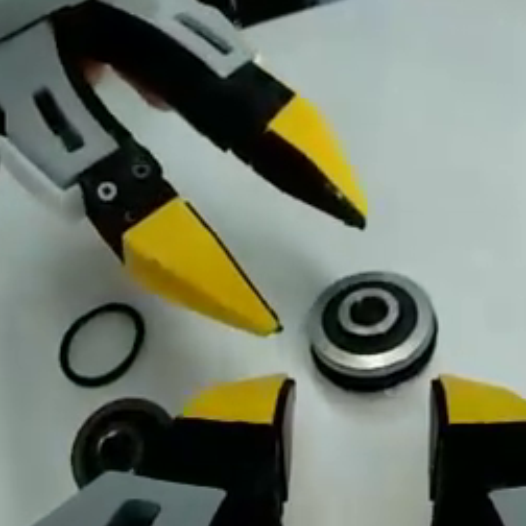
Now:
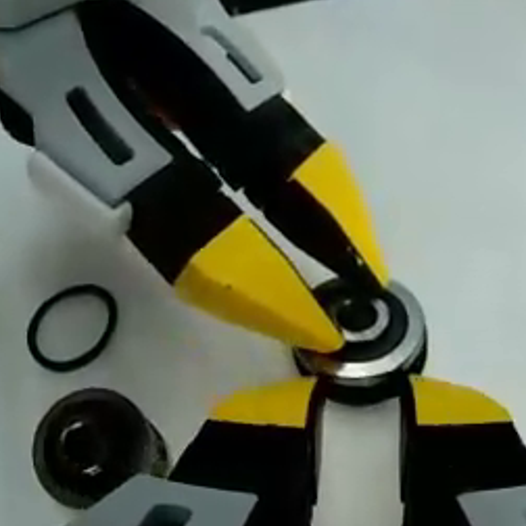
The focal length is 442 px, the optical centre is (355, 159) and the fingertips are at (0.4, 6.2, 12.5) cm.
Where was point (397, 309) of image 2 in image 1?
[406, 303]
